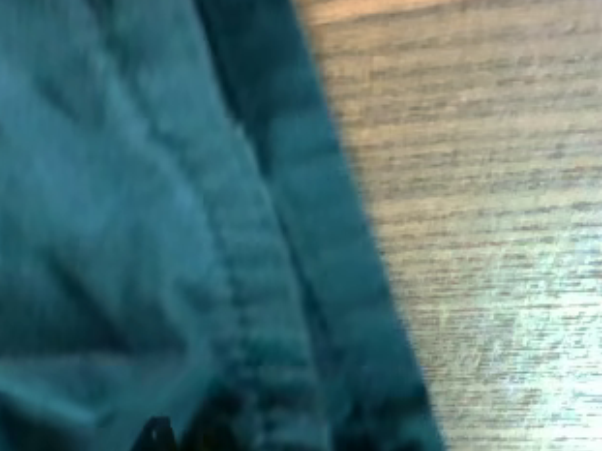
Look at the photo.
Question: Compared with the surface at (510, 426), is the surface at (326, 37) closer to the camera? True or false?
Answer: True.

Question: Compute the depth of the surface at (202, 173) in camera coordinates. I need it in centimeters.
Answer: 9.9 centimetres.

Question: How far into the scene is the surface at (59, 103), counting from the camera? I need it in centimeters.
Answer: 9.4 centimetres.

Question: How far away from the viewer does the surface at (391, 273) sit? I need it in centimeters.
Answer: 10.8 centimetres.

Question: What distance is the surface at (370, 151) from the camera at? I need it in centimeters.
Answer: 10.0 centimetres.

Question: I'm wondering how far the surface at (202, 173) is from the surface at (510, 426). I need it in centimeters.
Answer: 7.1 centimetres.

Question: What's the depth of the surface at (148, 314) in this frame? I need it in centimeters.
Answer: 10.8 centimetres.

